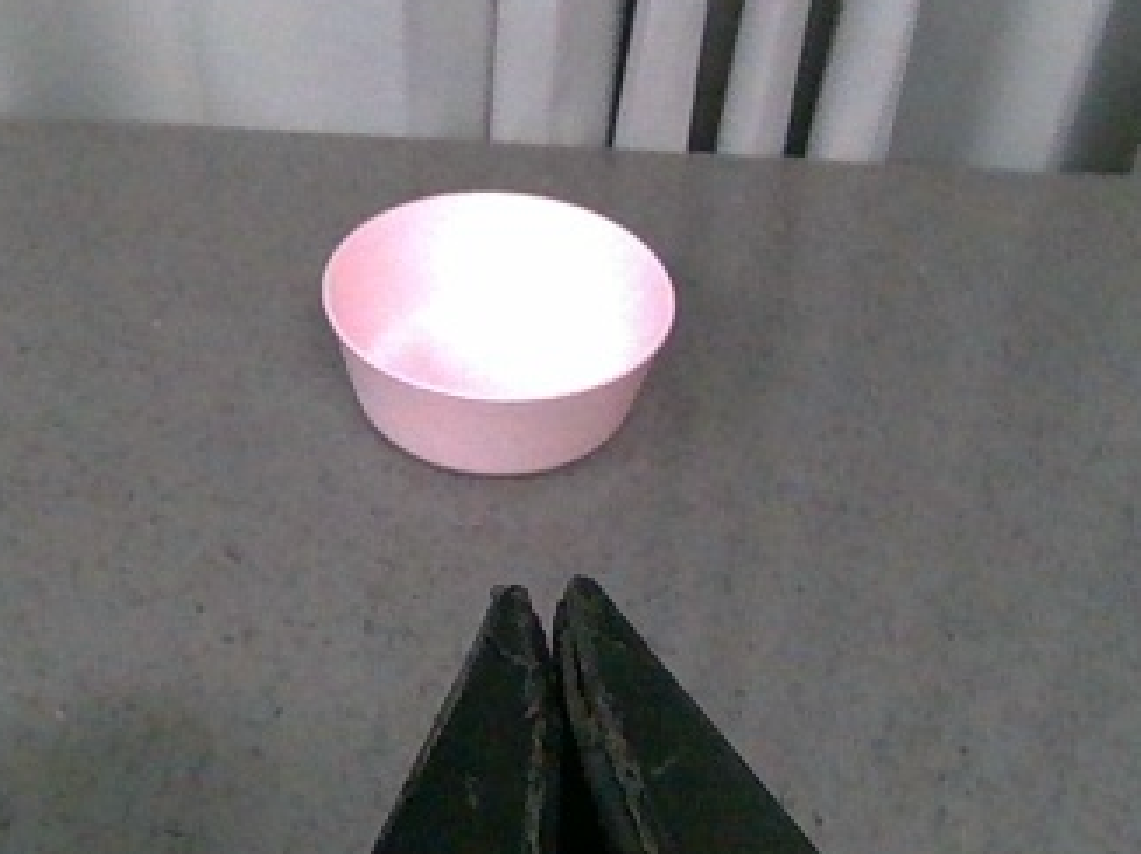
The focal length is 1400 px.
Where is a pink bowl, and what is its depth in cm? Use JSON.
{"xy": [495, 316], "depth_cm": 52.5}
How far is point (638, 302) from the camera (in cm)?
48.4
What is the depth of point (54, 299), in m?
0.542
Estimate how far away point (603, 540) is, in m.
0.442
